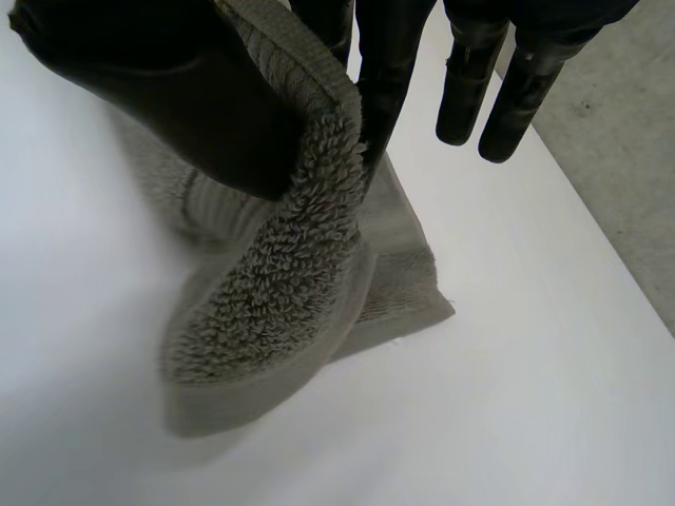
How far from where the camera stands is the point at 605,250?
0.614 meters

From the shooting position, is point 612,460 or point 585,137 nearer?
point 612,460

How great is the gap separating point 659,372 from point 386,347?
44.7 centimetres

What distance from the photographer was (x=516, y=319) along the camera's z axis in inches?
16.05

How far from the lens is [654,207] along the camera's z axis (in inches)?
23.12

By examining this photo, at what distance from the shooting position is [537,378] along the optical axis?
38.6cm

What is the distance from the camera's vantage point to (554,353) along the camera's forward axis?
417 mm

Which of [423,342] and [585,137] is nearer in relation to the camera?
[423,342]

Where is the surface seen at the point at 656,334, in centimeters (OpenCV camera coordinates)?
(45.4, 12.0, 57.9)

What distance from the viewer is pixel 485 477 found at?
312mm

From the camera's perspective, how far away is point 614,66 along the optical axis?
579 mm

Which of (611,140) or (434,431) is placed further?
(611,140)

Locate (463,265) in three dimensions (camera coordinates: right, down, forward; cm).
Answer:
(12.6, 1.5, 40.5)

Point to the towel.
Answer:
(284, 307)

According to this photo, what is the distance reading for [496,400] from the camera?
348mm

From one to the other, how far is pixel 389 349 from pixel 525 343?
0.549 ft

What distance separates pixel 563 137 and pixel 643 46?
0.481 feet

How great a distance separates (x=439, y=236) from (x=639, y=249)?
0.408m
